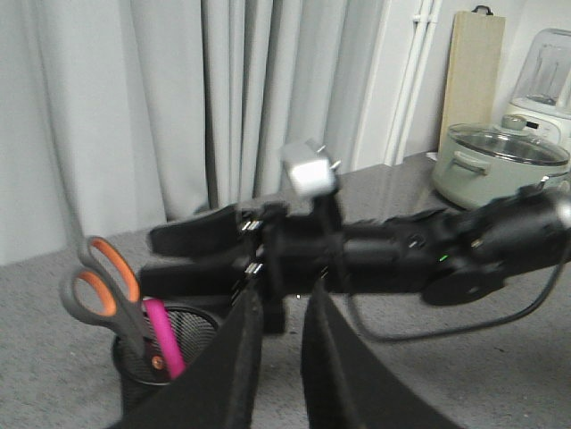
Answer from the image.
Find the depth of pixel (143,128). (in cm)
Depth: 62.3 centimetres.
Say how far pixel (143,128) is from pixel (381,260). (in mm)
Approximately 443 millimetres.
